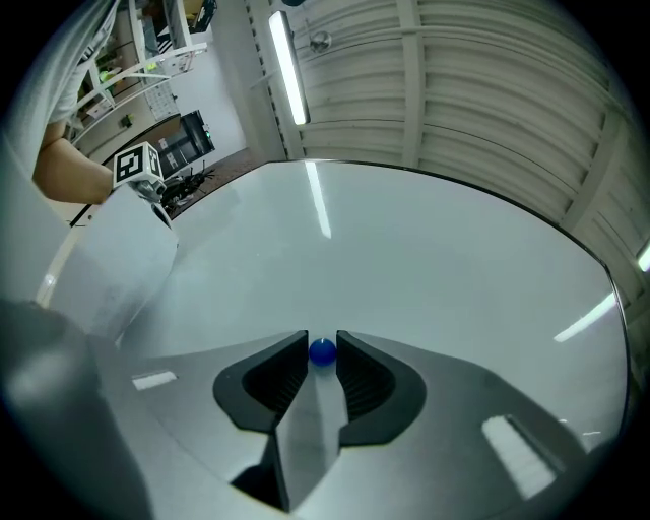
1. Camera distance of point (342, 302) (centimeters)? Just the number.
12.5
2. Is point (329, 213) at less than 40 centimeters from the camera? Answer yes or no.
Yes.
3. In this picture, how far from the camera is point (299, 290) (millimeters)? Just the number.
141
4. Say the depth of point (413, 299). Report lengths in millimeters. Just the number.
113
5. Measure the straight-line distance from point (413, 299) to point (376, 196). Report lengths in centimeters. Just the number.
17.5
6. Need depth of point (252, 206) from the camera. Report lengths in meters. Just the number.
0.297
